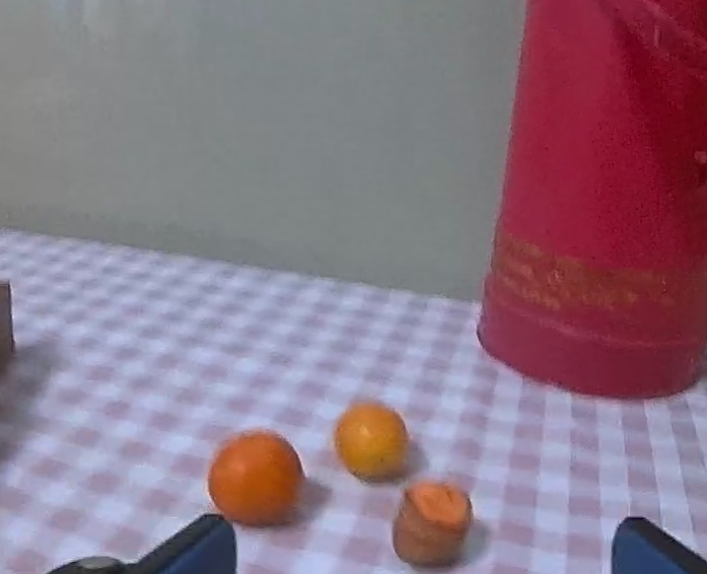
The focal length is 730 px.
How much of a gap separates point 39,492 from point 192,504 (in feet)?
0.23

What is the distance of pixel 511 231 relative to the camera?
1.457 feet

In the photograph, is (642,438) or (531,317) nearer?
(642,438)

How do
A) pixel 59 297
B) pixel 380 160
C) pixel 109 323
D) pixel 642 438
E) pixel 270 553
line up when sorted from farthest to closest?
pixel 380 160 → pixel 59 297 → pixel 109 323 → pixel 642 438 → pixel 270 553

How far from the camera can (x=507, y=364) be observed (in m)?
0.45

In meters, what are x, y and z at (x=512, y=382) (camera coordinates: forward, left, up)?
(0.429, -0.094, -0.056)

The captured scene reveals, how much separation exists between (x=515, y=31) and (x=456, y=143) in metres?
0.10

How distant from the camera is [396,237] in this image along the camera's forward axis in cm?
59.0

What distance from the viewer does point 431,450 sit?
354 mm

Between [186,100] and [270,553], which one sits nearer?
[270,553]

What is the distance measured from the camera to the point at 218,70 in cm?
59.0

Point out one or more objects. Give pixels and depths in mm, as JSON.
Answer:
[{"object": "tall red thermos", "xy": [634, 128], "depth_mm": 370}]

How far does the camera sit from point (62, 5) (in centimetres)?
61.2

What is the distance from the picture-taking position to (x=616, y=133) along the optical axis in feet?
1.23

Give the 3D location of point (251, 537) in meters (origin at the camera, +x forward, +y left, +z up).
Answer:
(0.283, 0.042, -0.099)

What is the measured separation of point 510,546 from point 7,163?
61.6cm

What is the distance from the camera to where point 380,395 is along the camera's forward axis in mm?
405

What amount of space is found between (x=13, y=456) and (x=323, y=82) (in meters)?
0.37
